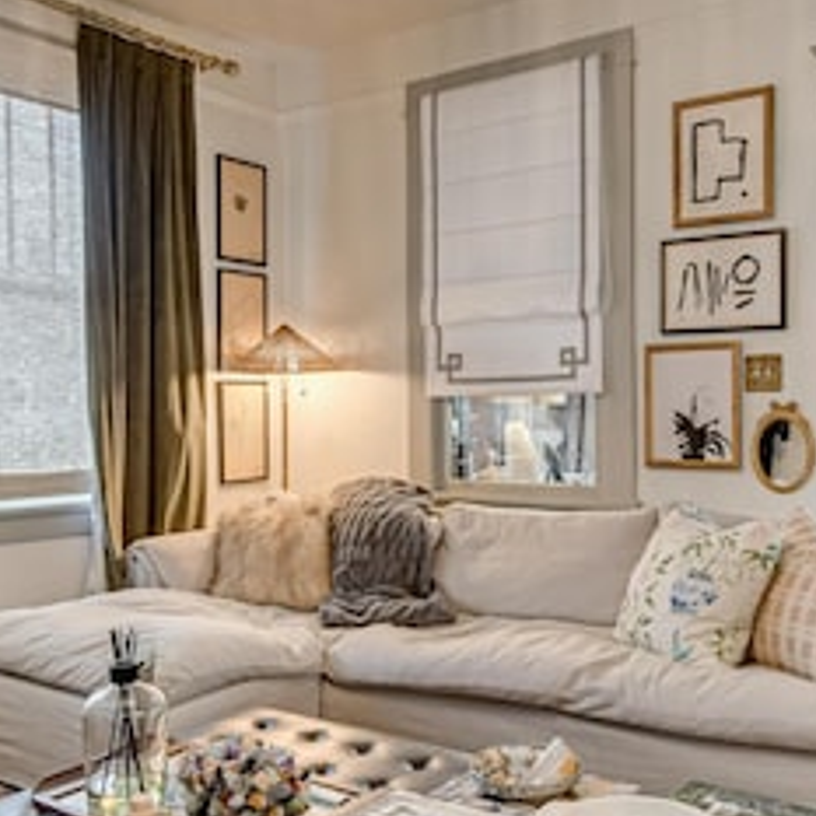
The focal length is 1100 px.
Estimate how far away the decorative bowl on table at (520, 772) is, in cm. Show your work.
Endpoints: (476, 782), (581, 767)
Physical size ≈ 19.3 cm
Size in the image = √((581 − 476)² + (782 − 767)²) = 106 px
Depth = focal length × physical size ÷ size in the image = 1100 × 19.3 ÷ 106 = 200.3 cm
